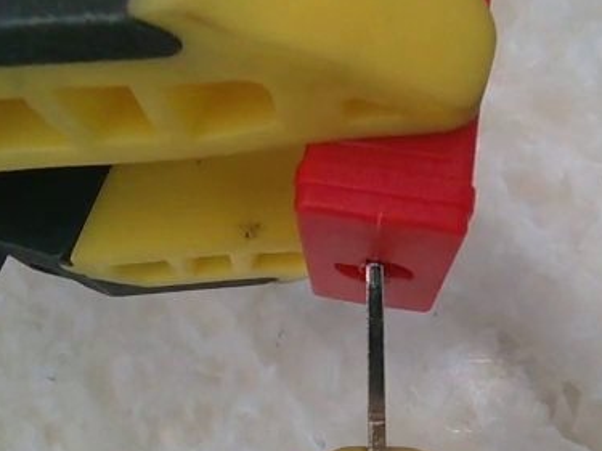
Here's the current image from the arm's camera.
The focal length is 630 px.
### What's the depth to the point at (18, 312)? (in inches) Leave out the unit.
15.2

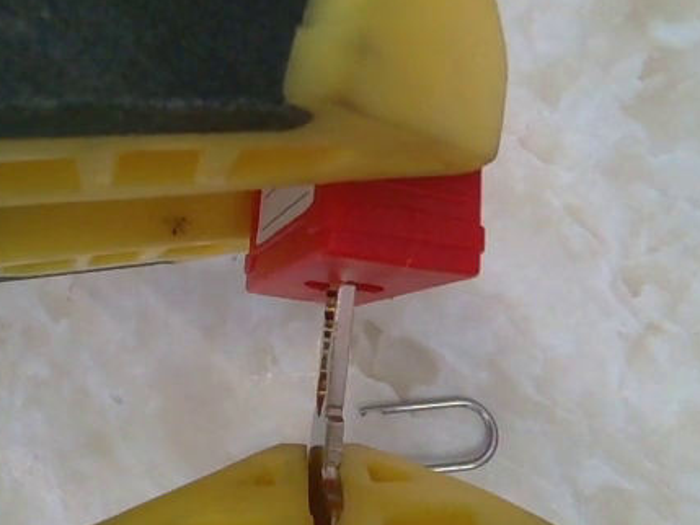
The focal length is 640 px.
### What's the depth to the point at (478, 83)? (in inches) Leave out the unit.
2.6

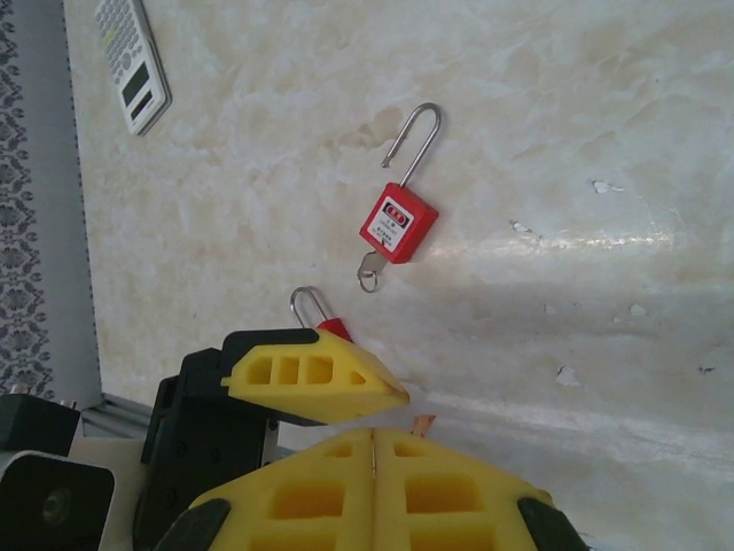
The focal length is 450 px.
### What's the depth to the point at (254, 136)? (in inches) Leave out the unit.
16.5

